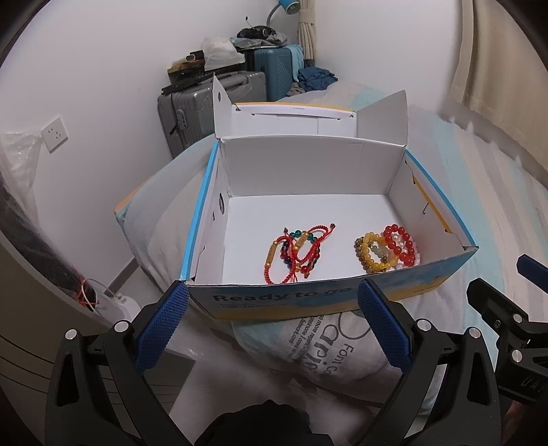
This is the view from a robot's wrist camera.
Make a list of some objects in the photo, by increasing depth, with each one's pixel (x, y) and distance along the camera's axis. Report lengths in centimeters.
red bead bracelet: [292, 242], 29.8 cm
red bead bracelet: [397, 239], 30.1 cm
yellow bead bracelet: [377, 244], 31.3 cm
open cardboard box: [271, 167], 34.2 cm
white plastic bag: [219, 52], 61.2 cm
gray suitcase: [186, 116], 63.2 cm
blue suitcase: [276, 63], 78.9 cm
dark blue cloth: [310, 79], 95.6 cm

